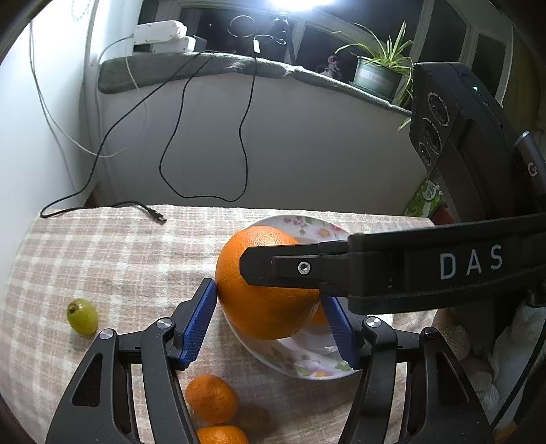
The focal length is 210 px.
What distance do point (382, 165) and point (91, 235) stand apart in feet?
2.59

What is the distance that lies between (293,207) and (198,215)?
462 mm

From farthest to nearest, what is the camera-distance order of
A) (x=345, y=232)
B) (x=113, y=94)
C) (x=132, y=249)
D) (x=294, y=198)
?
(x=294, y=198)
(x=113, y=94)
(x=345, y=232)
(x=132, y=249)

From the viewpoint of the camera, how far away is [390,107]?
47.1cm

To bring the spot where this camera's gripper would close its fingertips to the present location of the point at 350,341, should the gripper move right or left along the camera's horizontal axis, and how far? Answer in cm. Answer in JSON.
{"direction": "right", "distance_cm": 3.2}

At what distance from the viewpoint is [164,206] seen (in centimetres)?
25.6

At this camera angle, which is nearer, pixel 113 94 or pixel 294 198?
pixel 113 94

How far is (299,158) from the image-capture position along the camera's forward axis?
0.55 metres

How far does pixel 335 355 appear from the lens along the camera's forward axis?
0.15 meters

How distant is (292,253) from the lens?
3.39 inches

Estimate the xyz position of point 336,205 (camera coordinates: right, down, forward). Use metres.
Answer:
(0.242, -0.078, 0.728)

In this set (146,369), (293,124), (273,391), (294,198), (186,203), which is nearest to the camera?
(146,369)

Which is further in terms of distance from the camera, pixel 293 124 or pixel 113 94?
pixel 293 124

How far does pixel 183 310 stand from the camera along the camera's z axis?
86 mm

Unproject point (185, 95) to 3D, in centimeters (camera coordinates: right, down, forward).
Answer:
(-17.9, -28.0, 35.8)

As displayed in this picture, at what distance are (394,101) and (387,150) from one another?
175 mm

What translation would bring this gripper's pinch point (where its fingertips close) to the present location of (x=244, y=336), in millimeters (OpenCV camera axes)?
(-18, 45, 8)

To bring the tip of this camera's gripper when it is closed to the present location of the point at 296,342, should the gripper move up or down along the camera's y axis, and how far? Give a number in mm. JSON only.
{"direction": "down", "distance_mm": 67}

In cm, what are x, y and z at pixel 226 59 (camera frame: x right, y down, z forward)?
(-8.9, -34.5, 32.4)

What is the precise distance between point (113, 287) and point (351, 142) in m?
0.63

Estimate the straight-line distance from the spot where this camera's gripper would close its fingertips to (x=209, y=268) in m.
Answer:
0.10

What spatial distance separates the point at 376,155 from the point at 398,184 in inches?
8.86

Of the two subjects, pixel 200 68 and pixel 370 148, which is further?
pixel 370 148

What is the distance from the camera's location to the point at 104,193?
458 millimetres

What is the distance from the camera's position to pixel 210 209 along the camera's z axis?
275mm

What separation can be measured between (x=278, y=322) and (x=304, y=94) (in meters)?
0.49

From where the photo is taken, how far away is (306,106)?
0.44 m
